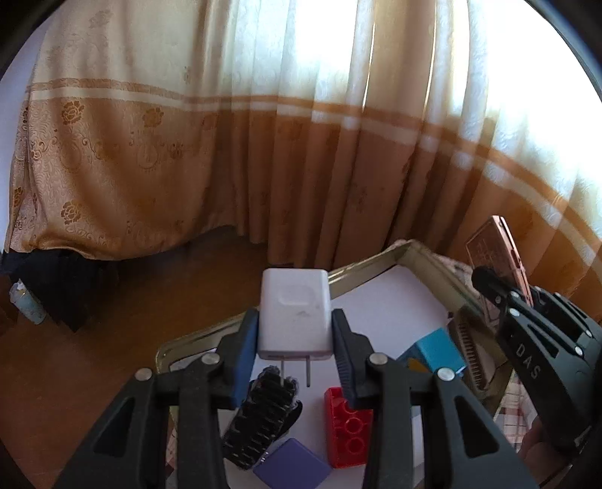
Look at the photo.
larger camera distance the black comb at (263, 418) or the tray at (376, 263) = tray
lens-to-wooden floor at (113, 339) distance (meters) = 0.738
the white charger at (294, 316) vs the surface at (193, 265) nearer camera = white charger at (294, 316)
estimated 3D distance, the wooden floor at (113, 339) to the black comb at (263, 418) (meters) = 1.042
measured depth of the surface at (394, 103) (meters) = 0.373
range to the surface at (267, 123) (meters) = 0.740
